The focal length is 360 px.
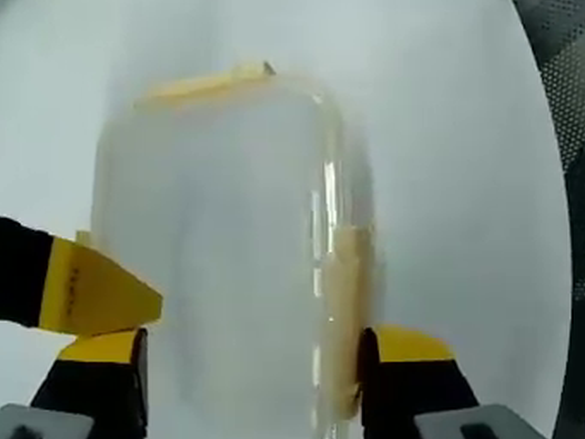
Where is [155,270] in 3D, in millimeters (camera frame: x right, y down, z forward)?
(-85, 34, 215)

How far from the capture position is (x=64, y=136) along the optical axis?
0.259 meters

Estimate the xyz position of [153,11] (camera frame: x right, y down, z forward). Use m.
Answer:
(-0.113, -0.165, 0.243)

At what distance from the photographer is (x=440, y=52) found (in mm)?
174

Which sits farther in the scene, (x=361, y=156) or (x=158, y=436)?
(x=158, y=436)

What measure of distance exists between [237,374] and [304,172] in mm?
119

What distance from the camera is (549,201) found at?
5.94 inches

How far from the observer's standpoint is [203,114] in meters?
0.215

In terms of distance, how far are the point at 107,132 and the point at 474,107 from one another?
0.246m

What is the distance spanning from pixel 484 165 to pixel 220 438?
0.213 m

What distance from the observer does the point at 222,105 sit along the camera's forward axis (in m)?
0.212

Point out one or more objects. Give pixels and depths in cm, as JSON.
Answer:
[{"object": "container", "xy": [230, 292], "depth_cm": 19.8}]

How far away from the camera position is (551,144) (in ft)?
0.499

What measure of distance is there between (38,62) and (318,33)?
0.310 m

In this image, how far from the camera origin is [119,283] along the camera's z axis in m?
0.094

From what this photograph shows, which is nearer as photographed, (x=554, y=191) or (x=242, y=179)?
(x=554, y=191)

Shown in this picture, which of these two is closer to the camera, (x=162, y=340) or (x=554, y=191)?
(x=554, y=191)

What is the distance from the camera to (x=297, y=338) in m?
0.184
